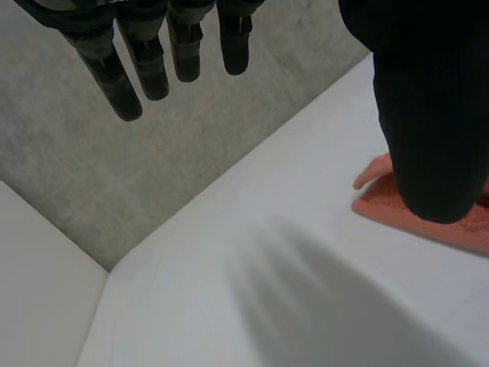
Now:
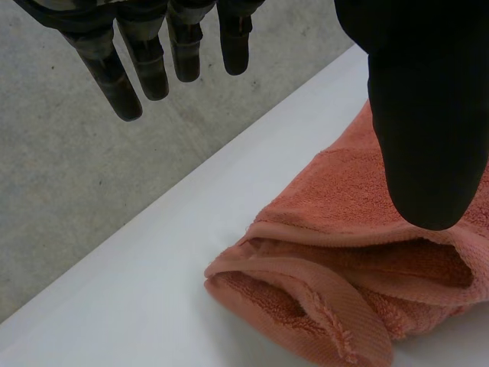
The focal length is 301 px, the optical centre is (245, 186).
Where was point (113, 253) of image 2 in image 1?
[222, 195]
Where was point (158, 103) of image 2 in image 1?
[257, 50]
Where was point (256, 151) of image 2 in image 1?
[365, 92]
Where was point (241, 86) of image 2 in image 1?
[339, 28]
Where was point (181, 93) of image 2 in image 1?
[279, 37]
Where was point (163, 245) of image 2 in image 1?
[278, 184]
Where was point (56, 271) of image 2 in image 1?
[167, 212]
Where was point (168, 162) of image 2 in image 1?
[265, 111]
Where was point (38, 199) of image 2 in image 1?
[152, 146]
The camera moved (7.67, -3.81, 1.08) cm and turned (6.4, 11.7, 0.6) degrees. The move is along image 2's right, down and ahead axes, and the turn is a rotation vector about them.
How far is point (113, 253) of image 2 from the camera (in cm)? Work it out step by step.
Same point in image 1: (222, 195)
Lens distortion: small
With the camera's turn undone = (222, 195) rotated by (-6.4, -11.7, -0.6) degrees = (158, 231)
Parallax in x = 158 - 113 = 45 px
Pixels from centre = 158 - 245 = -87 px
Depth = (focal length * move right - pixels from centre * move ahead) / parallax = (301 * 7.67 - (-87) * 1.08) / 45 = (2308.67 - (-93.96)) / 45 = 2402.63 / 45 = 53.4 cm
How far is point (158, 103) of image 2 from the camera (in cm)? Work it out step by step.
Same point in image 1: (257, 50)
Lens distortion: small
With the camera's turn undone = (257, 50) rotated by (-6.4, -11.7, -0.6) degrees = (195, 88)
Parallax in x = 195 - 158 = 37 px
Pixels from centre = 195 - 245 = -50 px
Depth = (focal length * move right - pixels from centre * move ahead) / parallax = (301 * 7.67 - (-50) * 1.08) / 37 = (2308.67 - (-54)) / 37 = 2362.67 / 37 = 63.9 cm
